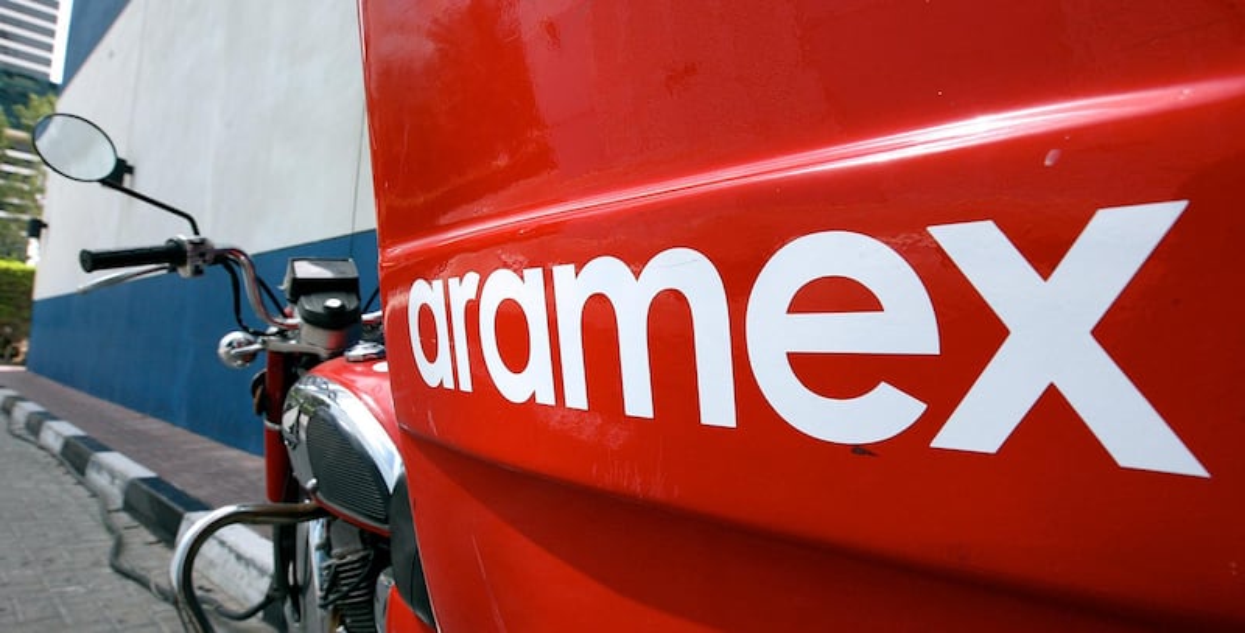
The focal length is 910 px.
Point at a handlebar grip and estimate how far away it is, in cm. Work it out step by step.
Location: (133, 257)
Edge pixels: (78, 262), (184, 252)
Apparent span = sqrt((184 - 78)^2 + (262 - 252)^2) = 106 px
Physical span ≈ 11.9 cm
Depth = focal length * physical span / apparent span = 910 * 11.9 / 106 = 102.2 cm
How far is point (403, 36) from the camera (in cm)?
60.9
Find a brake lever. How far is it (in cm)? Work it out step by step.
Location: (122, 277)
Edge pixels: (78, 288), (168, 266)
Apparent span = sqrt((168 - 78)^2 + (288 - 266)^2) = 93 px
Physical span ≈ 11.1 cm
Depth = focal length * physical span / apparent span = 910 * 11.1 / 93 = 108.6 cm
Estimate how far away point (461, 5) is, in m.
0.567
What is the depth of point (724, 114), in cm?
46.6
